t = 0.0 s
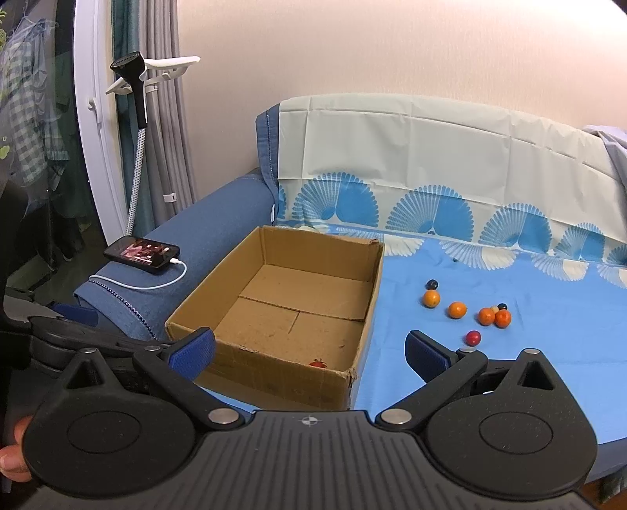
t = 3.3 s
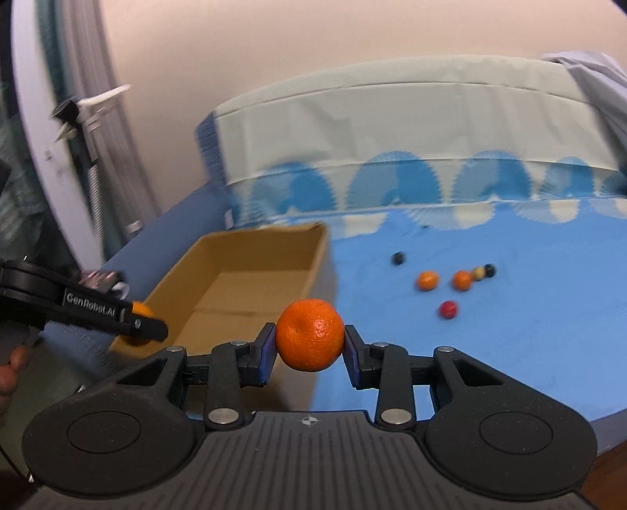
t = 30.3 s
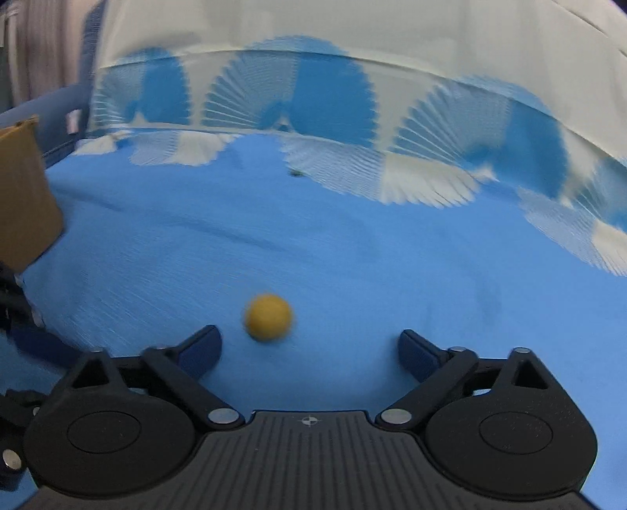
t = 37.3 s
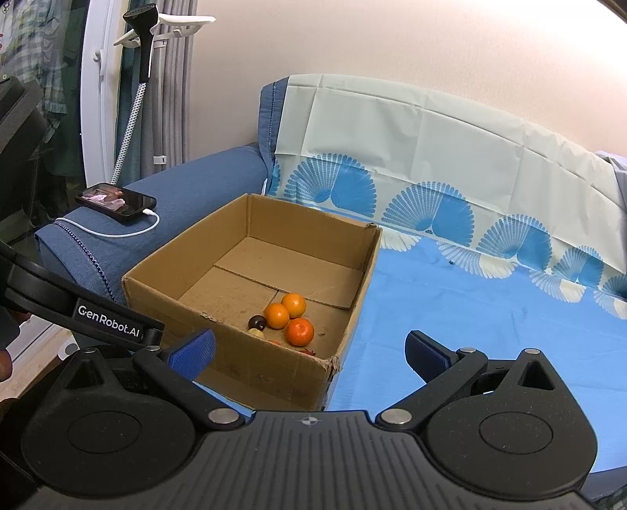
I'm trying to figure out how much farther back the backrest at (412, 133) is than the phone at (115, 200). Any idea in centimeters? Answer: 32 cm
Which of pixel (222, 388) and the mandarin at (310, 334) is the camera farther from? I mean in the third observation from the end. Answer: the mandarin at (310, 334)
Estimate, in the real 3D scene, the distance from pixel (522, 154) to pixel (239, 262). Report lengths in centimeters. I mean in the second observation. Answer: 82 cm
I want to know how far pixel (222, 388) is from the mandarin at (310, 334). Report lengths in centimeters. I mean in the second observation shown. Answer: 6 cm
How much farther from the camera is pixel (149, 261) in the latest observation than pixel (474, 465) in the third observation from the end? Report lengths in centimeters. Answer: 32 cm
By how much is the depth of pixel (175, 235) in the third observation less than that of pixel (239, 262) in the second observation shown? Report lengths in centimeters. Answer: 42 cm
